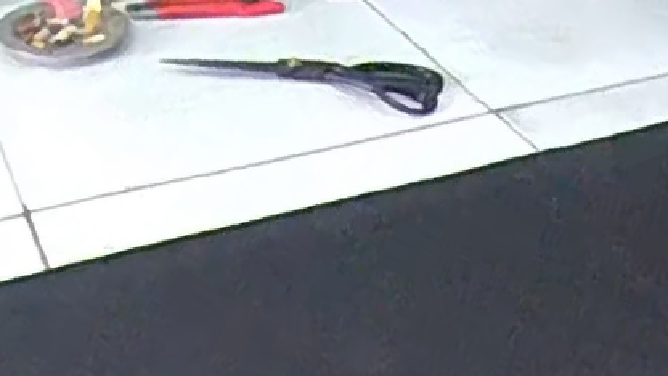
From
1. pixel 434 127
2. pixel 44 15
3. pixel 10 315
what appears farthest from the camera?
pixel 44 15

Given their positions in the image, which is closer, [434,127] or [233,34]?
[434,127]

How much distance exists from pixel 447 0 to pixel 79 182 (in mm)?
442

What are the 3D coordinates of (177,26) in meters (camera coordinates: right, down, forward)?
(-0.143, -0.147, 0.876)

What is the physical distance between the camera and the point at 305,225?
2.215 ft

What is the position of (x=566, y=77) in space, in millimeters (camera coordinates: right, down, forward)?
(245, -116, 1020)

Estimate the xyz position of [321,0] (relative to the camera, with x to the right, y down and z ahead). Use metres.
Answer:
(-0.012, -0.185, 0.953)

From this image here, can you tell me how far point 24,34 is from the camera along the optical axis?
847 mm

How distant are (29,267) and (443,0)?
1.839 feet

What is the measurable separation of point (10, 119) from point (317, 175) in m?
0.257

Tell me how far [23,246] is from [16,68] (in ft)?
0.793

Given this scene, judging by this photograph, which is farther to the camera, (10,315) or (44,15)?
(44,15)

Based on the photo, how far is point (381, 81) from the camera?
818mm

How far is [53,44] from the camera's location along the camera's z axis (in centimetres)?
84.6

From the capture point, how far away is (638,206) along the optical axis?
77.0 cm

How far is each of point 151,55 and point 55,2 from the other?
4.46 inches

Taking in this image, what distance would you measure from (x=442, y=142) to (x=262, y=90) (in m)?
0.159

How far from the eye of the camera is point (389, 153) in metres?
0.786

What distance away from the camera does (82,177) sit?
80.1 centimetres

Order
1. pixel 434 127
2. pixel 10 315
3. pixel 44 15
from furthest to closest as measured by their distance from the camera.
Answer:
pixel 44 15 → pixel 434 127 → pixel 10 315

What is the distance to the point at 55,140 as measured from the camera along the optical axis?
801mm

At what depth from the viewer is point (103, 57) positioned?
838mm

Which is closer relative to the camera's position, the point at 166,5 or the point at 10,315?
the point at 10,315
